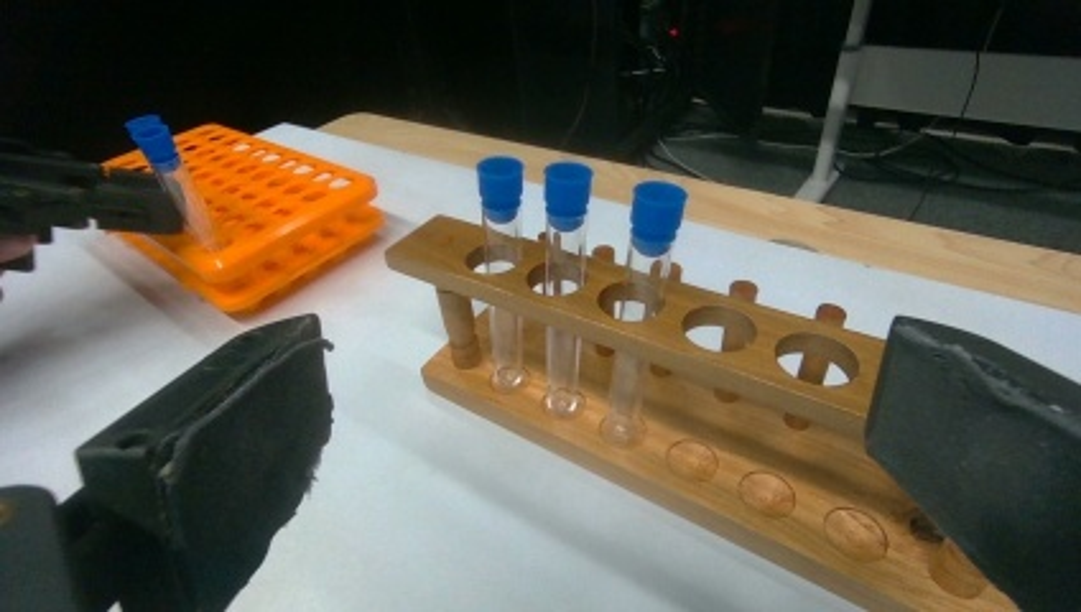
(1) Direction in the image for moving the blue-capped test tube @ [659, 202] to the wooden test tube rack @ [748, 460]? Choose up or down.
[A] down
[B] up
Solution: A
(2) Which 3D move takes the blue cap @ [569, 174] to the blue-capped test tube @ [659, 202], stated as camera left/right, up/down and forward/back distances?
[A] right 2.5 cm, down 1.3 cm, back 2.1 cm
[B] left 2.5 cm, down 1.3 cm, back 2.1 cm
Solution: A
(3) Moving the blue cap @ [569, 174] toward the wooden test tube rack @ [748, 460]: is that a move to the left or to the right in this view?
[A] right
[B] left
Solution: A
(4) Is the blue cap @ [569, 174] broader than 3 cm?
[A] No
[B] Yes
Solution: A
